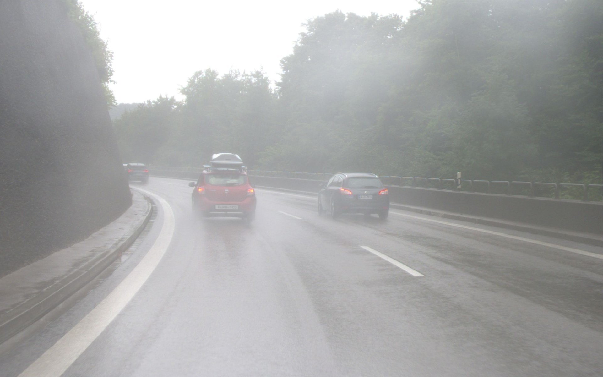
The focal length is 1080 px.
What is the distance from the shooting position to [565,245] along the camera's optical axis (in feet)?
74.0

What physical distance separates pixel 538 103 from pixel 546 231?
36850 millimetres

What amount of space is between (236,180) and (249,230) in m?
1.38

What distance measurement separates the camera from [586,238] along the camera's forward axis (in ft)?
77.4

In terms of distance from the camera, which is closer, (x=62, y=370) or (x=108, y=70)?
(x=62, y=370)

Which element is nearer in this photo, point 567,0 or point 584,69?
point 584,69

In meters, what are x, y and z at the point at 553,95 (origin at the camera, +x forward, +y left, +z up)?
(55.63, -13.12, 4.58)

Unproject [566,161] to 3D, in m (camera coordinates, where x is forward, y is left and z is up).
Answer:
(53.31, -13.24, 1.11)

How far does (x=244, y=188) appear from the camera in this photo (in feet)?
94.4

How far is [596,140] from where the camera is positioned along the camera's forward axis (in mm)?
54865

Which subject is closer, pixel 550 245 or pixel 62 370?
pixel 62 370

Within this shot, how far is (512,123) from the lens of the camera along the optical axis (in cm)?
5044

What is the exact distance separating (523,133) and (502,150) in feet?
4.11

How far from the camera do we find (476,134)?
5131cm

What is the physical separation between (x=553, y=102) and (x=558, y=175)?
963 centimetres

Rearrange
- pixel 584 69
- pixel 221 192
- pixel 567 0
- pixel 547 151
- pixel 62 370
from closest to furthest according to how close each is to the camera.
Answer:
pixel 62 370 < pixel 221 192 < pixel 584 69 < pixel 547 151 < pixel 567 0

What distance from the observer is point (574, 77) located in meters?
52.2

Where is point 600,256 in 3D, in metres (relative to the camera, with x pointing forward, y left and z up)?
(19.72, -5.52, -1.31)

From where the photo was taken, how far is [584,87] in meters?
47.8

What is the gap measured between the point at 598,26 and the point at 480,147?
7.94 m

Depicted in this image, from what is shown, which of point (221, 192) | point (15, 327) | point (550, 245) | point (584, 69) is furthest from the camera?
point (584, 69)

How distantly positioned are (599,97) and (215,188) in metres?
25.2

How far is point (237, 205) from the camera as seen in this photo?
28695mm
